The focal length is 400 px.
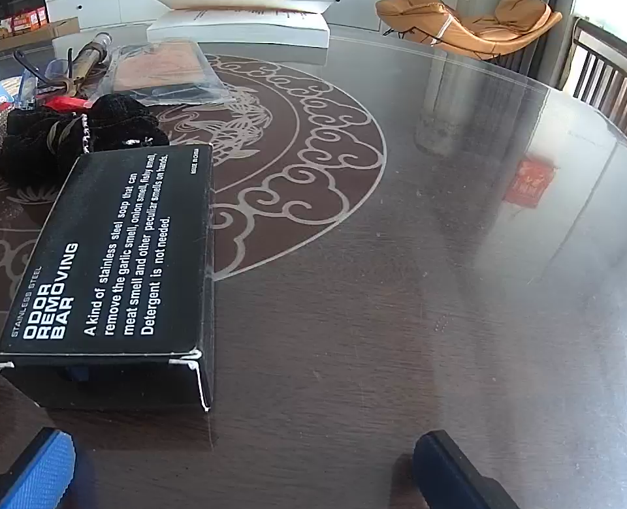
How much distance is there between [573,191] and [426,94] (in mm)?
155

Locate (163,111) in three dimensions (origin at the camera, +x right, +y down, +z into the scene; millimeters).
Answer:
(-99, -103, 255)

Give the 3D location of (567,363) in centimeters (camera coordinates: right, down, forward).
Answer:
(11.4, 4.1, 14.7)

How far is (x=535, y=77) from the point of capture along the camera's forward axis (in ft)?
6.733

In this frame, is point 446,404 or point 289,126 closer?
point 446,404

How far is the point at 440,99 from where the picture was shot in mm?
343

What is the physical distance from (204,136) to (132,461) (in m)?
0.189

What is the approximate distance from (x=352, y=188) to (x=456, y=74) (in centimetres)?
33.1

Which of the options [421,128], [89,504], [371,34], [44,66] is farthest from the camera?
[371,34]

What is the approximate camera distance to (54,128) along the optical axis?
0.169 metres

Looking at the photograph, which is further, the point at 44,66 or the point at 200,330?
the point at 44,66

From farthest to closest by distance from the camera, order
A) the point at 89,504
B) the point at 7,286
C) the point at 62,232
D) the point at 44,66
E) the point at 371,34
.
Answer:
the point at 371,34 > the point at 44,66 > the point at 7,286 > the point at 62,232 > the point at 89,504

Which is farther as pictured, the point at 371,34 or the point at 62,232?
the point at 371,34

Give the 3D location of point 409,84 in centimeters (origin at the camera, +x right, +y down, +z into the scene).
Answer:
(9.6, -16.4, 35.7)

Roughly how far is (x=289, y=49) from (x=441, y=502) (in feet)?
1.393

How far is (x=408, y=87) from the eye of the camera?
1.154ft

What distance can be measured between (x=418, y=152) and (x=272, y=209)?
11.9cm

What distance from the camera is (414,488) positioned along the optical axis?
104 mm

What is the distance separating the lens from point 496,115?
347 mm

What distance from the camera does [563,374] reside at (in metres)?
0.142

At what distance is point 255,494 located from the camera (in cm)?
9.6

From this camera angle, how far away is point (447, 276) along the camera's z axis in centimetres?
17.1

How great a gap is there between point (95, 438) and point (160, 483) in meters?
0.026
